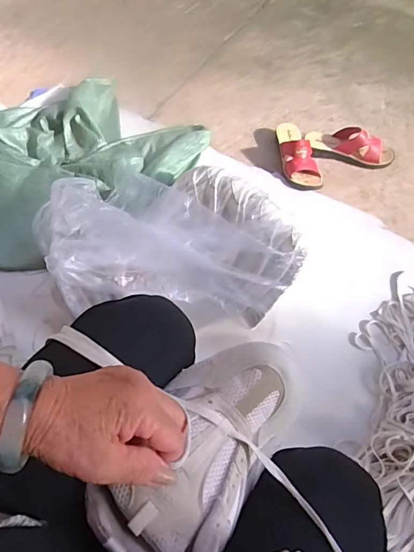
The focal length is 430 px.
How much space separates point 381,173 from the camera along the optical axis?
3.727 feet

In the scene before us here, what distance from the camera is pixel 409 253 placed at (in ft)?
3.236

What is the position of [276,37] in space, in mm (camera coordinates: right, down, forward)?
(251, -856, 1534)

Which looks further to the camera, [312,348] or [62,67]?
[62,67]

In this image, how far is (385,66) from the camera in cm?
141.5

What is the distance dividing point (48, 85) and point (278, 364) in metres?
1.341

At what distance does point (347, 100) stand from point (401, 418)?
3.190ft

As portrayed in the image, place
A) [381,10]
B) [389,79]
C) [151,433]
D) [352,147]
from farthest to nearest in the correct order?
[381,10] > [389,79] > [352,147] > [151,433]

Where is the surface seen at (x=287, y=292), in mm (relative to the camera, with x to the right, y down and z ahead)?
(173, 35, 913)

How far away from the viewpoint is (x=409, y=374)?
82.4 cm

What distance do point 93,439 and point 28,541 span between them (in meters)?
0.110

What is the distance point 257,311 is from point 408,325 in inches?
13.87

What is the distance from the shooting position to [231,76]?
1391 mm

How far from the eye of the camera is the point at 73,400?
0.835 ft

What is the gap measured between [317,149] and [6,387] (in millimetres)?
1071

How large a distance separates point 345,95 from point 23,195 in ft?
3.271

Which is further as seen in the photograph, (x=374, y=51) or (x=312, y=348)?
(x=374, y=51)

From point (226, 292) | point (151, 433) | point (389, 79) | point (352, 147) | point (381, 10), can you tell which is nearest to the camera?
point (151, 433)

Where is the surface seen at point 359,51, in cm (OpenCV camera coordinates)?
(52.4, -77.6, 147.3)

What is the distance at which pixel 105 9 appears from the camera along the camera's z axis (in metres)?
1.637

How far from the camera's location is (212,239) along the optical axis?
85.6 centimetres

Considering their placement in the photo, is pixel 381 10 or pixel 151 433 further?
pixel 381 10

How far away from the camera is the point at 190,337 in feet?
1.416
